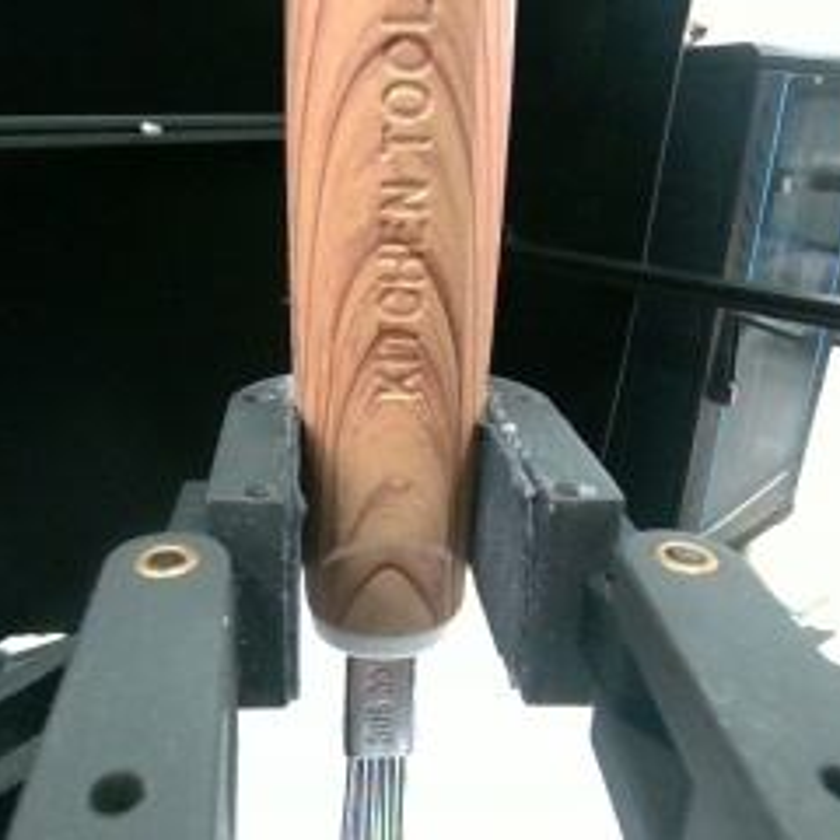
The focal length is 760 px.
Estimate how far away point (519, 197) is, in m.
1.391
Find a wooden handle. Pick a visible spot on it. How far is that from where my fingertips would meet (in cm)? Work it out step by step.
Where the fingertips would meet: at (398, 463), depth ≈ 11.2 cm
Wooden handle: at (397, 61), depth ≈ 7.7 cm
Ahead = object depth - fingertip depth = 7.7 - 11.2 = -3.5 cm
Right of the fingertips ≈ -0.3 cm
Down from the fingertips ≈ -4.3 cm
Distance = √(ahead² + right² + down²) = √((-3.5)² + (-0.3)² + (-4.3)²) = 5.6 cm
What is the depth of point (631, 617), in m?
0.065
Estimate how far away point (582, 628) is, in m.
0.076
